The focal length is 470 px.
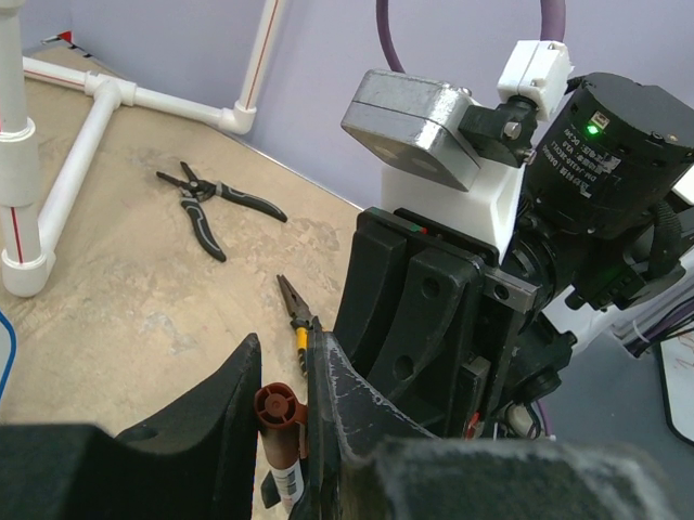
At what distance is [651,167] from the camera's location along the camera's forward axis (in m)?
0.194

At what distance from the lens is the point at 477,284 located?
0.172 m

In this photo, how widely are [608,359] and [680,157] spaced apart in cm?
59.3

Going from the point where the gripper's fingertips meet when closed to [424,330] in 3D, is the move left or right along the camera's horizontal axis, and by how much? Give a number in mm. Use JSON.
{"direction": "right", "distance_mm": 46}

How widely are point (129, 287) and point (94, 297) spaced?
34 mm

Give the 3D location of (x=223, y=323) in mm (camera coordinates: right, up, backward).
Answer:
(-129, -66, -477)

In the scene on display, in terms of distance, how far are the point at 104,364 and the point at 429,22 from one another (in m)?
0.540

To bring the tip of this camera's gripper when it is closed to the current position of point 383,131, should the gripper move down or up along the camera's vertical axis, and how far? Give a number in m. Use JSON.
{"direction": "up", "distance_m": 0.068}

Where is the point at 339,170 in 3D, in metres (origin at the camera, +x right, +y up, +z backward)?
(-0.013, 0.143, -0.749)

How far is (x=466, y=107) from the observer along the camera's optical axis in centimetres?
15.1

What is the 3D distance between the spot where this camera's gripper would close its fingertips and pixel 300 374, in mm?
340

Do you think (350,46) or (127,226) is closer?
(127,226)

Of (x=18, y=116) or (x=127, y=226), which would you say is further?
(x=127, y=226)

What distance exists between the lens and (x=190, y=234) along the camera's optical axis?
21.32 inches

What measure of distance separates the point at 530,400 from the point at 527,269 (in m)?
0.263

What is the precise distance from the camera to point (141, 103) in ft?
2.171

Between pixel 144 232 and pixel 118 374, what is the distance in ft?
0.592

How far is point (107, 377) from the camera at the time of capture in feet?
1.283

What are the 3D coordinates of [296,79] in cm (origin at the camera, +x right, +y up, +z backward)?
(-7.6, 26.7, -68.7)

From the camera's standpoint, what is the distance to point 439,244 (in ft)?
0.586

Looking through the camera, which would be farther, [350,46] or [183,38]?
[183,38]

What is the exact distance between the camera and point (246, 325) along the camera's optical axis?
0.487m

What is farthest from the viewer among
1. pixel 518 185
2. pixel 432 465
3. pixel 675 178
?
pixel 675 178

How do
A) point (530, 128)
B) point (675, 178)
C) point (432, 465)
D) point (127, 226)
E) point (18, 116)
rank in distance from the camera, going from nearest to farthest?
point (432, 465) < point (530, 128) < point (675, 178) < point (18, 116) < point (127, 226)

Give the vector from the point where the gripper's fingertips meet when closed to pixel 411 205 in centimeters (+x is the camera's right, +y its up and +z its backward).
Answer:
(4.4, 4.9, -5.3)

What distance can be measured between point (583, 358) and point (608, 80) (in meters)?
0.555

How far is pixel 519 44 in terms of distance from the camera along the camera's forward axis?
15.0 cm
